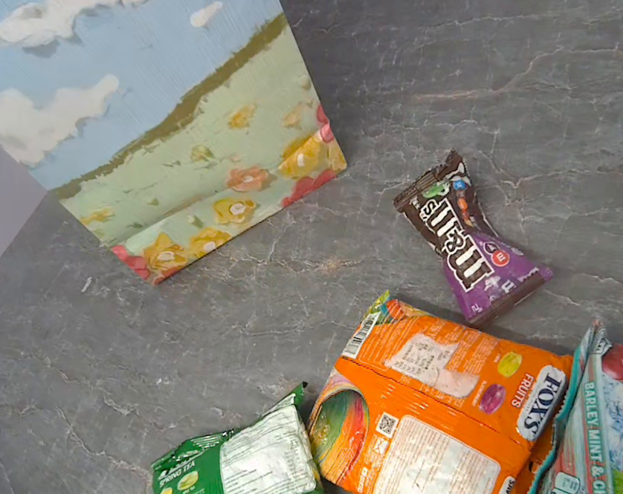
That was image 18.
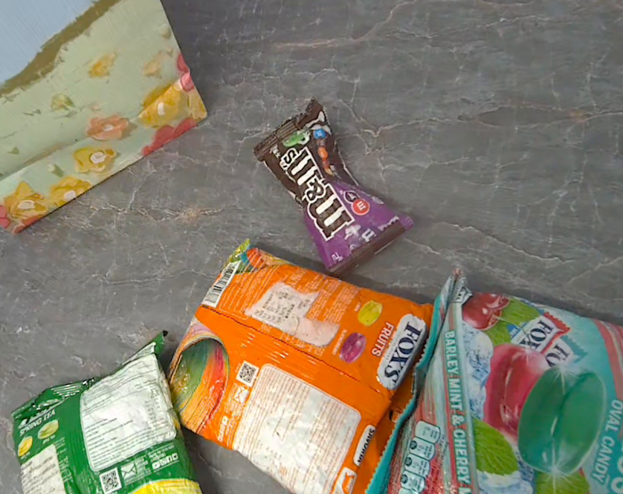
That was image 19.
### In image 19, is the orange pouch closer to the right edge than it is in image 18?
no

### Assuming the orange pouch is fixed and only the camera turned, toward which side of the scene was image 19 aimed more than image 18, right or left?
right

